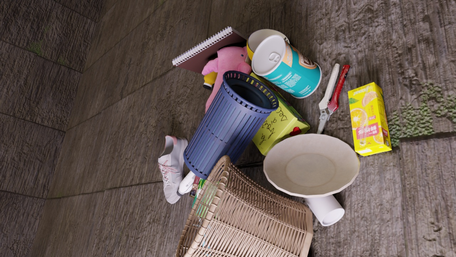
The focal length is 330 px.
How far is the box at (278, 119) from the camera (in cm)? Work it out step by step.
Opposite edges: (250, 74), (303, 134)
Real size across the view ≈ 20.6 cm
Size in the image = sqrt((303 - 250)^2 + (134 - 74)^2) = 80 px
Depth = focal length * real size / size in the image = 330 * 20.6 / 80 = 85.0 cm
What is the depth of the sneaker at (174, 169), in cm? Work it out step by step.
Opposite edges: (174, 136), (167, 201)
Real size across the view ≈ 22.1 cm
Size in the image = sqrt((174 - 167)^2 + (201 - 136)^2) = 65 px
Depth = focal length * real size / size in the image = 330 * 22.1 / 65 = 112.2 cm
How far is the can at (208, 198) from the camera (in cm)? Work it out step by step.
Opposite edges: (216, 182), (199, 220)
Real size across the view ≈ 11.7 cm
Size in the image = sqrt((216 - 199)^2 + (220 - 182)^2) = 42 px
Depth = focal length * real size / size in the image = 330 * 11.7 / 42 = 91.9 cm
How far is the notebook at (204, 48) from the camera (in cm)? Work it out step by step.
Opposite edges: (181, 68), (240, 33)
Real size across the view ≈ 20.9 cm
Size in the image = sqrt((240 - 181)^2 + (68 - 33)^2) = 69 px
Depth = focal length * real size / size in the image = 330 * 20.9 / 69 = 100.0 cm
